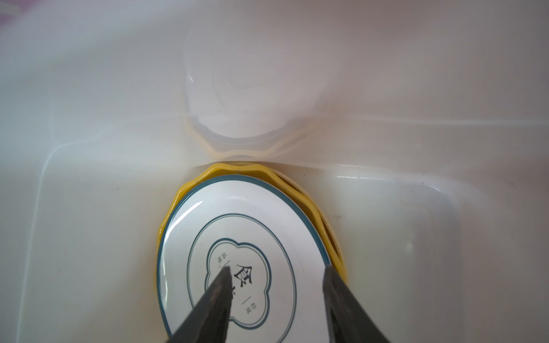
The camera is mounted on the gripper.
From the fingertips, the distance to the pale plate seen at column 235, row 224 comes to ten centimetres.
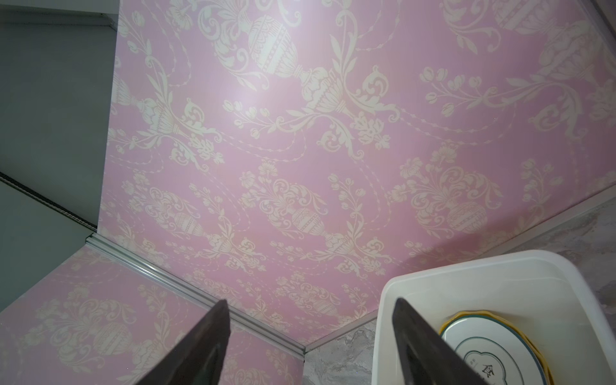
From the fingertips, the distance to the plastic bin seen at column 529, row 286 comes to forty-five centimetres.
